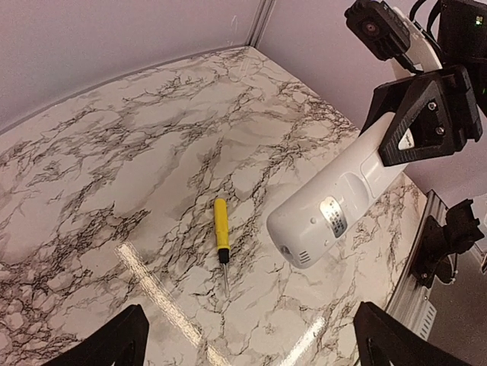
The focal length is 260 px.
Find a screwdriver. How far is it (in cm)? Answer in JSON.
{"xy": [221, 205], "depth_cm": 37.8}
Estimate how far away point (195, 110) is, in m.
0.499
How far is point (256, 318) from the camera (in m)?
0.315
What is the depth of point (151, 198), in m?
0.367
